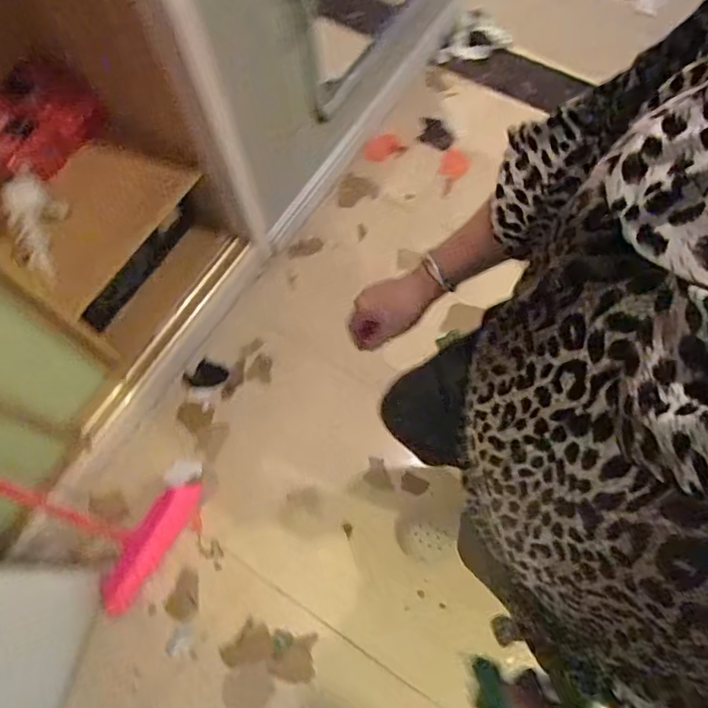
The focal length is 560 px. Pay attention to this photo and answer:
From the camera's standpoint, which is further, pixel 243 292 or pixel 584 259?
pixel 243 292

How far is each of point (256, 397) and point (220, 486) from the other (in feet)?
0.843

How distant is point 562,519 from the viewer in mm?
279

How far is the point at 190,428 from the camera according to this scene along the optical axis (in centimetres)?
141.2

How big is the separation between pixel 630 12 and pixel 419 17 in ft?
2.413

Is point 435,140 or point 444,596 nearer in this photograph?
point 444,596

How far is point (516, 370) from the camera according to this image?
0.336 metres

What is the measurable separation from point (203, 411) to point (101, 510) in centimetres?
33.7

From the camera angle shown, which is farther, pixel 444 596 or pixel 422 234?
pixel 422 234

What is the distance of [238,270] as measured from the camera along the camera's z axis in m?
1.518

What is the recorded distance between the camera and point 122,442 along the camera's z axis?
139.1 centimetres

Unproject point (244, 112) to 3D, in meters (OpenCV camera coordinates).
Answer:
(-0.287, -0.637, 1.461)

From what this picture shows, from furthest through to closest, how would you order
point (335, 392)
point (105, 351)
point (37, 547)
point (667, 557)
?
point (335, 392), point (105, 351), point (37, 547), point (667, 557)

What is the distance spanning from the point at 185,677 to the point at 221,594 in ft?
0.610

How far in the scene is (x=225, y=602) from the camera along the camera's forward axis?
1302 millimetres

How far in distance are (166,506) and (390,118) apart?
133.0 cm

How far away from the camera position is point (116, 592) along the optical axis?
1295 millimetres

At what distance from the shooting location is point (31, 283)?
1119 millimetres

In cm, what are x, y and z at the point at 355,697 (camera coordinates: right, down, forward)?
(0.4, 75.0, 120.8)

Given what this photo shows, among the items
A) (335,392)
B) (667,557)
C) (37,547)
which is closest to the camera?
(667,557)

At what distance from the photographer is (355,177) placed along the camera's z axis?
5.478 feet

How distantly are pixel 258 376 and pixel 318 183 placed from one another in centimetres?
61.7

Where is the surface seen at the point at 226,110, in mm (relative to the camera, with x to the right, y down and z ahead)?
(-327, -625, 1425)
